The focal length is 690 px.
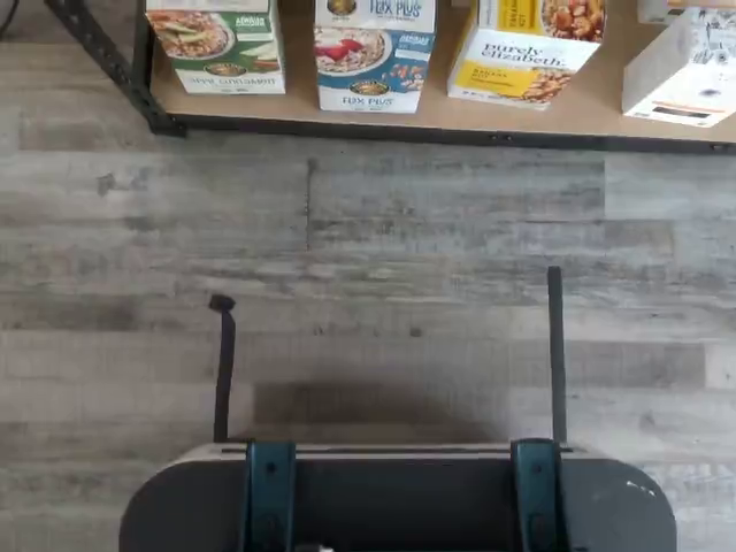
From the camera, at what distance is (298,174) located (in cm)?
97.3

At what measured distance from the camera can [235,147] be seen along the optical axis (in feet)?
3.193

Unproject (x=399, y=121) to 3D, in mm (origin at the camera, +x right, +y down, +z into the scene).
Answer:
(29, -219, 907)

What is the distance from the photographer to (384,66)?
0.776 m

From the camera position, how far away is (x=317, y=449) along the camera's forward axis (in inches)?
26.41

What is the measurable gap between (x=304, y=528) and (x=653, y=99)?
64.5 centimetres

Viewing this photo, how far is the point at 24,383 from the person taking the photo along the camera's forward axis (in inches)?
36.92

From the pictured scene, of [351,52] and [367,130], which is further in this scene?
[367,130]

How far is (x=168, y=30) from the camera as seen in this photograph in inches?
28.67

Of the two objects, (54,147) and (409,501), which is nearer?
(409,501)

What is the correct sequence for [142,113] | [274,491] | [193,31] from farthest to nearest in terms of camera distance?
[142,113] → [193,31] → [274,491]

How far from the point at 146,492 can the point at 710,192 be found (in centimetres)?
83.8

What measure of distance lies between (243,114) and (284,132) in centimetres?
7.9

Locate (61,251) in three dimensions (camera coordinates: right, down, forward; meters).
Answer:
(-0.432, -0.051, 0.954)

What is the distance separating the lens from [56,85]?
38.23 inches

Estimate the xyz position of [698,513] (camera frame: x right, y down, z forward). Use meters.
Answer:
(0.441, 0.309, 0.960)

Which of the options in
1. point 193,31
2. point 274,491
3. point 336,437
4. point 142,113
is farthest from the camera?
point 336,437

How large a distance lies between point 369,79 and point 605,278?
43.6 centimetres

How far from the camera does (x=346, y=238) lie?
3.175ft

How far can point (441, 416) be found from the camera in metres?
0.955

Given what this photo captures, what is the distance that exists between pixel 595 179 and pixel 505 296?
210 millimetres

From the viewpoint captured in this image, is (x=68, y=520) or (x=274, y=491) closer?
(x=274, y=491)

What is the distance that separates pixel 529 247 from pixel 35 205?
0.686 m
